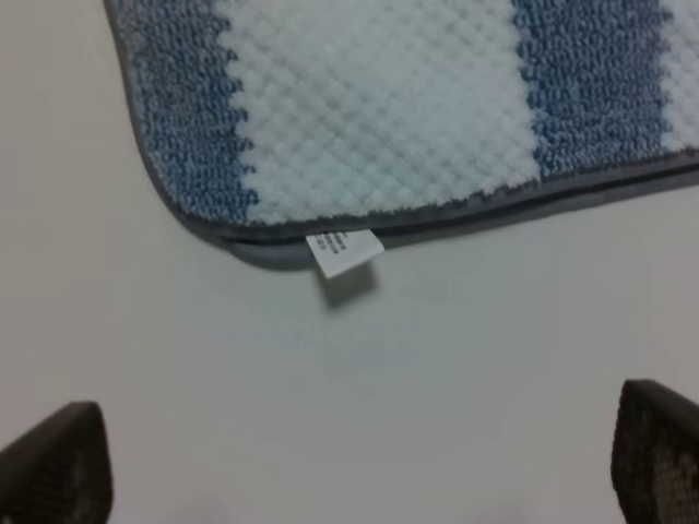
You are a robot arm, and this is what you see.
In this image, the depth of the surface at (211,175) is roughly 20 cm.
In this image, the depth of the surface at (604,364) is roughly 24 cm.
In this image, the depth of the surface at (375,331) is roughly 22 cm.
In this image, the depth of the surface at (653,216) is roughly 23 cm.
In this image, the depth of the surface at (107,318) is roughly 21 cm.
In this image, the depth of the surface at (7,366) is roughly 21 cm.
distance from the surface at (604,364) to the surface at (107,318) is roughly 17 cm
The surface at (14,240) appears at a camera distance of 21 cm.
